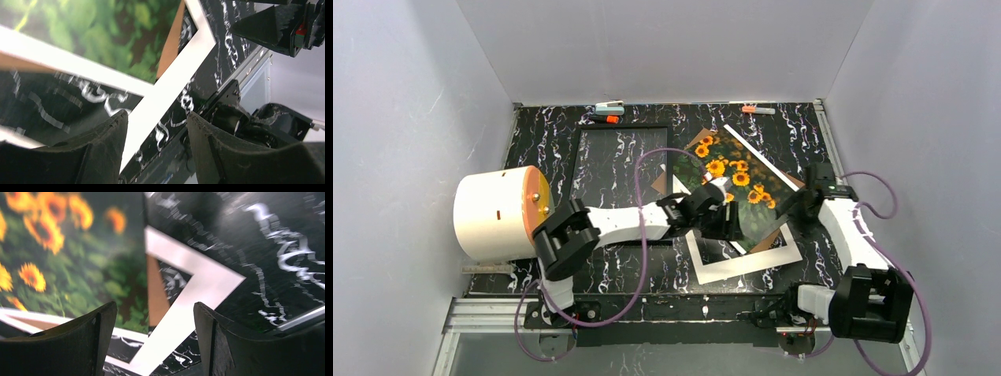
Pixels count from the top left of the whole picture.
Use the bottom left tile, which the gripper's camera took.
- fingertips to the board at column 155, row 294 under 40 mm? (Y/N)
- N.
